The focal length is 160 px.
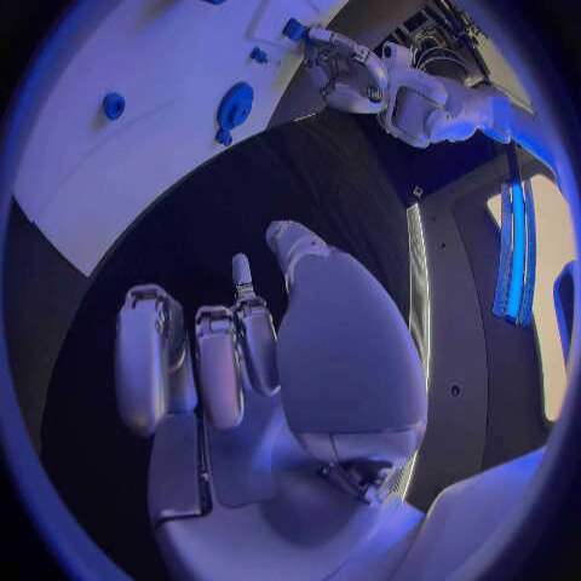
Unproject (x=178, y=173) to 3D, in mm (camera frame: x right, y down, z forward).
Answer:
(-155, -135, 185)

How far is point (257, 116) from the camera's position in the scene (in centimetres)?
24.4

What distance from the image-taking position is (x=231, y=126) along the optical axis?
186 mm

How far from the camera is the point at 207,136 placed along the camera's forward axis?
0.586 ft

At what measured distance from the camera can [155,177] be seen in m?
0.145

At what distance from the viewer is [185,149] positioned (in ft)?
0.527

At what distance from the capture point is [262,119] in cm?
26.6

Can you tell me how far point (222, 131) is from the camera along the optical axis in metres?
0.188

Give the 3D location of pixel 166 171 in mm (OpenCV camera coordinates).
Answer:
(-154, -123, 157)

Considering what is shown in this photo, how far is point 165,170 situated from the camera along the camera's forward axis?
153 mm

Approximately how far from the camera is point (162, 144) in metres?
0.120
